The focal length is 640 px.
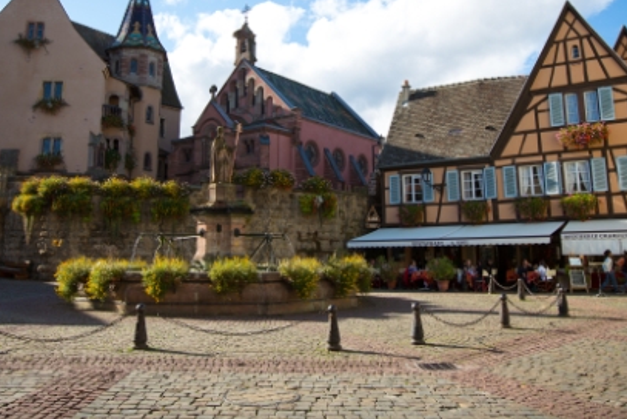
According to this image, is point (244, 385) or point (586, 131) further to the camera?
point (586, 131)

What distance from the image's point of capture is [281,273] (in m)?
15.2

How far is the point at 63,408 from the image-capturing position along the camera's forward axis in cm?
671

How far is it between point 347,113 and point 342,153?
20.9 feet

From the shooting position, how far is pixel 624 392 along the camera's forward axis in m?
7.51

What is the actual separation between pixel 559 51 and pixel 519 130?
11.7 feet

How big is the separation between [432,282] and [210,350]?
1665 cm

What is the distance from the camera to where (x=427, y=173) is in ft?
93.9

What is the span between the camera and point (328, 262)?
1698cm

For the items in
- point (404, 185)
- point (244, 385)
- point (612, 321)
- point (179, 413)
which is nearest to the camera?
point (179, 413)

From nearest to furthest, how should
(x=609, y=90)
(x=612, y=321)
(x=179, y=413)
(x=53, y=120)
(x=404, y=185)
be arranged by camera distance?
(x=179, y=413)
(x=612, y=321)
(x=609, y=90)
(x=404, y=185)
(x=53, y=120)

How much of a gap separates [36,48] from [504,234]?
27098 mm

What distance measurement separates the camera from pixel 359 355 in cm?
987

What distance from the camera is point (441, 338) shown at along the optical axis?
11581 millimetres

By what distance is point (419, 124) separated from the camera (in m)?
31.0

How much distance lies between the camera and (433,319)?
14.1m

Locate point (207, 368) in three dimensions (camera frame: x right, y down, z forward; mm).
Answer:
(-1403, 2090, 8752)

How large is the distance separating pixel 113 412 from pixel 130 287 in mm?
8744

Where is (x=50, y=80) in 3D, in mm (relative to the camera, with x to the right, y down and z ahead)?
(-14575, -7147, 35258)

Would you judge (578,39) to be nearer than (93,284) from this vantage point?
No

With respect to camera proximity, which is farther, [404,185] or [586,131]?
[404,185]

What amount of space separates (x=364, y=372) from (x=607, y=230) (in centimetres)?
1704

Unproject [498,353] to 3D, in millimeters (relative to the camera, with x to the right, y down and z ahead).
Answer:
(2848, 2196, 10066)
